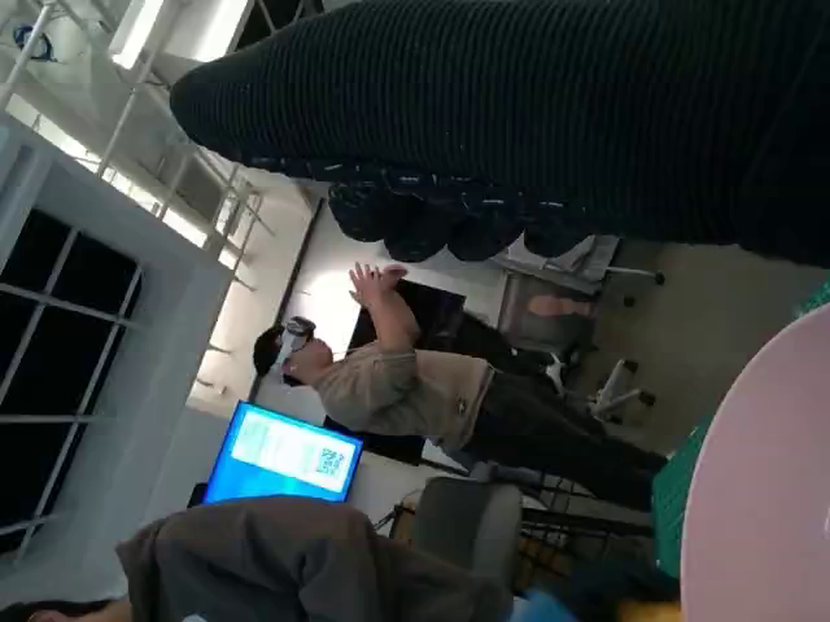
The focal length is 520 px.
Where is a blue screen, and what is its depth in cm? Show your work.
Position in the image: (288, 454)
Edges: (220, 450), (347, 492)
Size in pixels = √((347 − 220)² + (492 − 450)²) = 134 px
Physical size ≈ 77.2 cm
Distance = focal length × physical size ÷ size in pixels = 520 × 77.2 ÷ 134 = 299.6 cm
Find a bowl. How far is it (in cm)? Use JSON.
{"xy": [765, 481], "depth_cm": 26.2}
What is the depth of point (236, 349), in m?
4.249
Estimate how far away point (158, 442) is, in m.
3.314
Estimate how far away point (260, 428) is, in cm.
300.8
